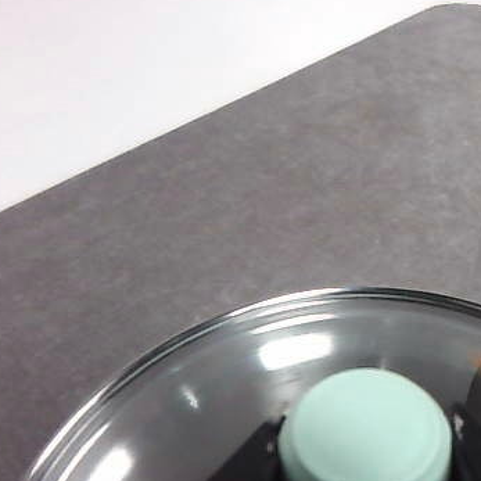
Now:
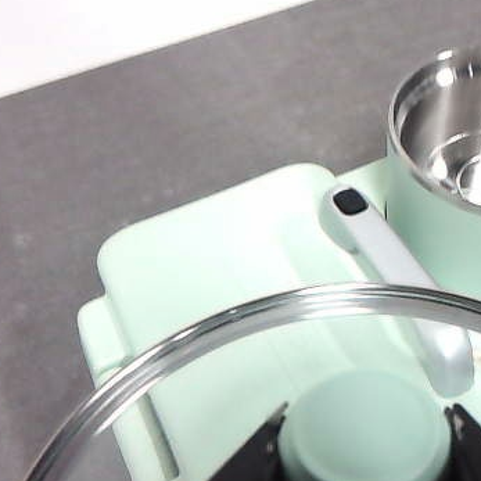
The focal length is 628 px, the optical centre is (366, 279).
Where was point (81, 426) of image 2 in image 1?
moved
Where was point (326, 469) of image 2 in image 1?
moved
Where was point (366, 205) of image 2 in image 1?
out of view
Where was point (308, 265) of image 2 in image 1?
out of view
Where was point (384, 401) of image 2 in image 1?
moved
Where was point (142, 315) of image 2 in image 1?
out of view
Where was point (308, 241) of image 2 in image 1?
out of view
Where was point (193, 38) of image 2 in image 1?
out of view
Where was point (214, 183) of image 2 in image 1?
out of view
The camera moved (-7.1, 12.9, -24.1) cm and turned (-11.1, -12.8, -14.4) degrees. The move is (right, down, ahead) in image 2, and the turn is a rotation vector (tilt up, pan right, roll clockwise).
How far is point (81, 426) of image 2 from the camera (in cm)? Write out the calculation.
Match in image 1: it moved, so can't triangulate
Depth ≈ 15.5 cm
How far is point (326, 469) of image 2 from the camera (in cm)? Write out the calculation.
Match in image 1: it moved, so can't triangulate
Depth ≈ 10.1 cm
